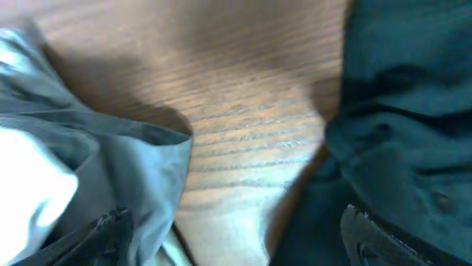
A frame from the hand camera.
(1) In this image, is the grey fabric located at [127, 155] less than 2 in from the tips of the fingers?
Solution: no
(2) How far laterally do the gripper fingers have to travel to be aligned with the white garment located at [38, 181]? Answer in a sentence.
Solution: The left-right offset of the white garment located at [38, 181] with respect to the end effector is 9.1 cm left.
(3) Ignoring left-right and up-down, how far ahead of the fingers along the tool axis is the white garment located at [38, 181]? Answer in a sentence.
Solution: Along the gripper's pointing direction, the white garment located at [38, 181] lies ahead of the fingertips by 1.7 cm.
